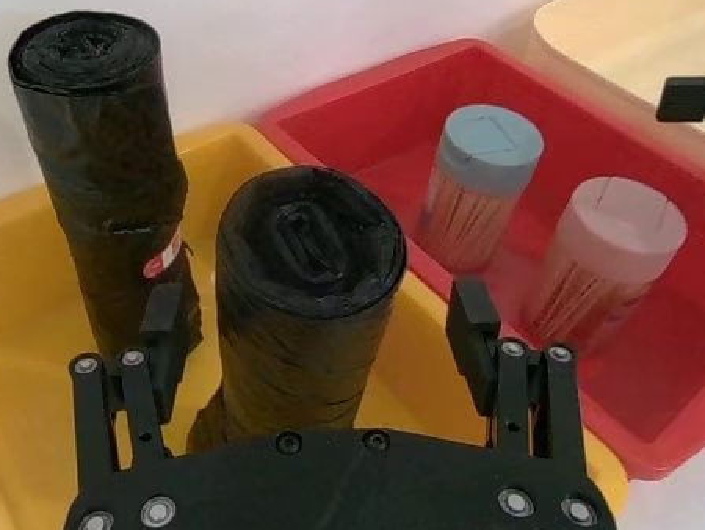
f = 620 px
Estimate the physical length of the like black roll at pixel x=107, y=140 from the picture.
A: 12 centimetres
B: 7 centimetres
A
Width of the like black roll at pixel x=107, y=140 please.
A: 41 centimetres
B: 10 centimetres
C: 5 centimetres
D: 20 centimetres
C
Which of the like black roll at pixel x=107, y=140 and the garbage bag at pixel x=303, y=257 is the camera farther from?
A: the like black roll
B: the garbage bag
A
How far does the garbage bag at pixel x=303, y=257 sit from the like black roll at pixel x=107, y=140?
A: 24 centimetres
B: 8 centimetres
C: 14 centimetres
B
